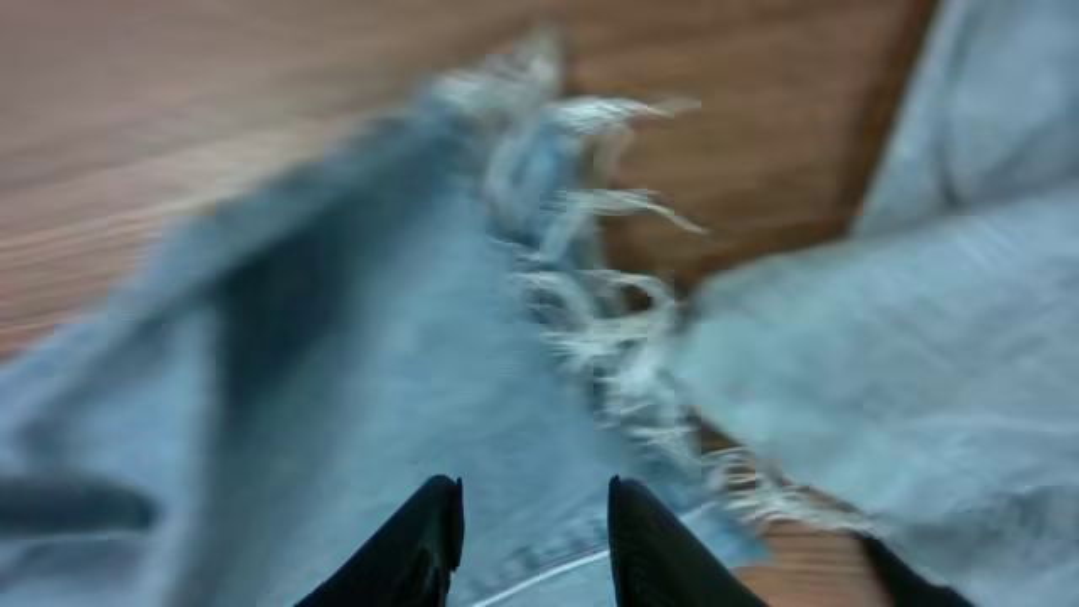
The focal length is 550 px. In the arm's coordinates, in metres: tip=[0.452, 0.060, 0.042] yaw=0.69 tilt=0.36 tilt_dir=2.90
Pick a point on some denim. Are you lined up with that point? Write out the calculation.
Denim: at (373, 371)
Where the gripper would land: (575, 410)
Offset right in the picture ~ -0.058 m
Offset up in the picture ~ 0.007 m
Picture right, in the arm's axes = (cos(yaw), sin(yaw)) = (cos(0.69), sin(0.69)) = (0.771, 0.637)
Picture up, in the arm's axes = (-sin(yaw), cos(yaw)) = (-0.637, 0.771)
Move = offset right * picture right + offset up * picture up = -0.058 * (0.771, 0.637) + 0.007 * (-0.637, 0.771) = (-0.049, -0.032) m
Goal = tip + move = (0.452, 0.060) + (-0.049, -0.032) = (0.403, 0.028) m
Length of the move = sqrt((-0.049)**2 + (-0.032)**2) = 0.059 m
Lined up (within 0.02 m)? 0.059 >= 0.02, so no
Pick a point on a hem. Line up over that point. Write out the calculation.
Hem: at (628, 351)
Where the gripper would land: (575, 410)
Offset right in the picture ~ 0.012 m
Offset up in the picture ~ 0.018 m
Picture right, in the arm's axes = (cos(yaw), sin(yaw)) = (cos(0.69), sin(0.69)) = (0.771, 0.637)
Picture up, in the arm's axes = (-sin(yaw), cos(yaw)) = (-0.637, 0.771)
Move = offset right * picture right + offset up * picture up = 0.012 * (0.771, 0.637) + 0.018 * (-0.637, 0.771) = (-0.002, 0.022) m
Goal = tip + move = (0.452, 0.060) + (-0.002, 0.022) = (0.450, 0.082) m
Length of the move = sqrt((-0.002)**2 + 0.022**2) = 0.022 m
Already lined up (within 0.02 m)? 0.022 >= 0.02, so no
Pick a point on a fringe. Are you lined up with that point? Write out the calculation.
Fringe: at (580, 253)
Where the gripper would land: (575, 410)
Offset right in the picture ~ 0.001 m
Offset up in the picture ~ 0.041 m
Picture right, in the arm's axes = (cos(yaw), sin(yaw)) = (cos(0.69), sin(0.69)) = (0.771, 0.637)
Picture up, in the arm's axes = (-sin(yaw), cos(yaw)) = (-0.637, 0.771)
Move = offset right * picture right + offset up * picture up = 0.001 * (0.771, 0.637) + 0.041 * (-0.637, 0.771) = (-0.025, 0.032) m
Goal = tip + move = (0.452, 0.060) + (-0.025, 0.032) = (0.427, 0.092) m
Length of the move = sqrt((-0.025)**2 + 0.032**2) = 0.041 m
Lined up (within 0.02 m)? 0.041 >= 0.02, so no
